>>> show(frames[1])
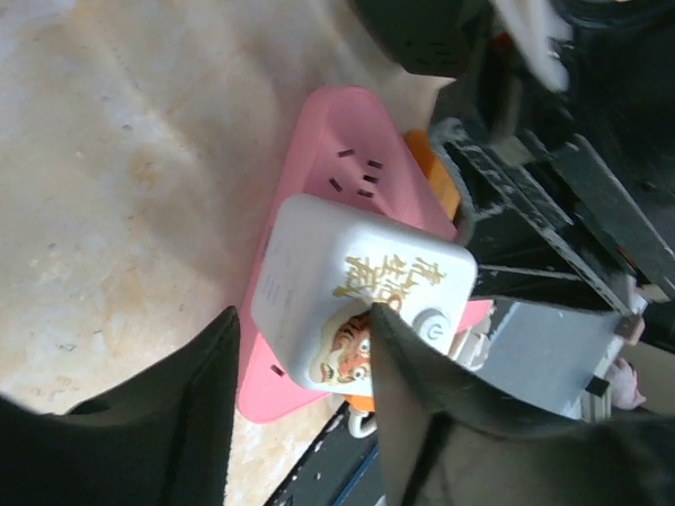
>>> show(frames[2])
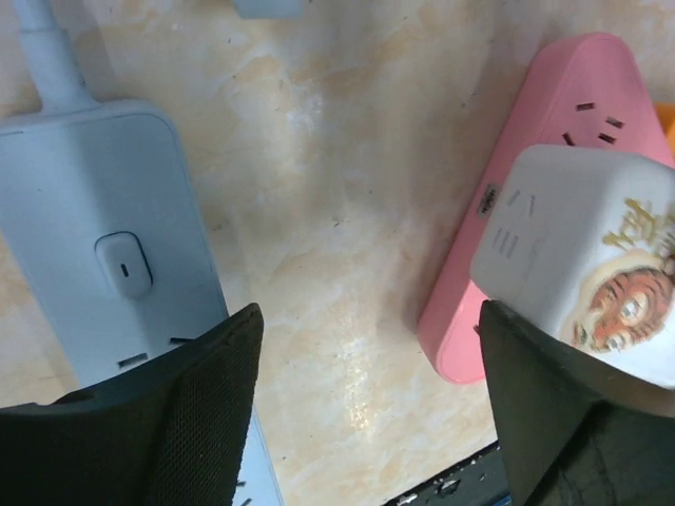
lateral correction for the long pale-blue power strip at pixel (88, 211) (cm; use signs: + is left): 7.0
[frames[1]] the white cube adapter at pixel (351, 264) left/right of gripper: right
